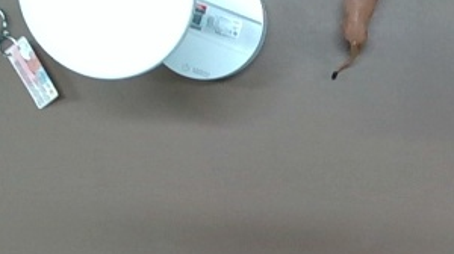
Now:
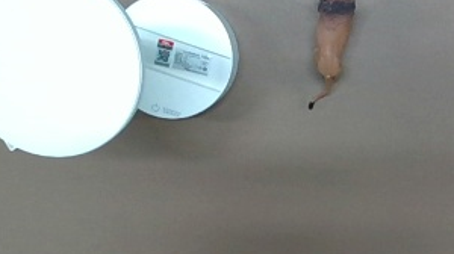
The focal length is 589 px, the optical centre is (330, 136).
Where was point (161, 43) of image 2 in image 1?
[194, 6]
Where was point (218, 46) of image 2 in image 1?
[249, 11]
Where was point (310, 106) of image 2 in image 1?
[334, 76]
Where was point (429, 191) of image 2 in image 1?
[445, 165]
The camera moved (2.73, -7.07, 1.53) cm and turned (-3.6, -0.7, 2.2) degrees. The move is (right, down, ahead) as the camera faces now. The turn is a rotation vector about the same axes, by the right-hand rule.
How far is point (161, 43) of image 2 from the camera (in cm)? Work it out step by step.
In image 1: (194, 6)
Lens distortion: small
Corrected for the turn = (194, 6) rotated by (3.6, 0.7, -2.2) degrees = (194, -28)
Shift in y = -28 − 43 = -71 px
Pixels from centre = -28 − 136 = -164 px
Depth = (focal length × move down − pixels from centre × move ahead) ÷ shift = (589 × (-7.07) − (-164) × 1.53) ÷ (-71) = (-4164.23 − (-250.92)) ÷ (-71) = -3913.31 ÷ (-71) = 55.1 cm
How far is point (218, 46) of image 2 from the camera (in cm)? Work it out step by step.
In image 1: (249, 11)
Lens distortion: small
Corrected for the turn = (249, 11) rotated by (3.6, 0.7, -2.2) degrees = (250, -25)
Shift in y = -25 − 46 = -71 px
Pixels from centre = -25 − 136 = -161 px
Depth = (focal length × move down − pixels from centre × move ahead) ÷ shift = (589 × (-7.07) − (-161) × 1.53) ÷ (-71) = (-4164.23 − (-246.33)) ÷ (-71) = -3917.9 ÷ (-71) = 55.2 cm
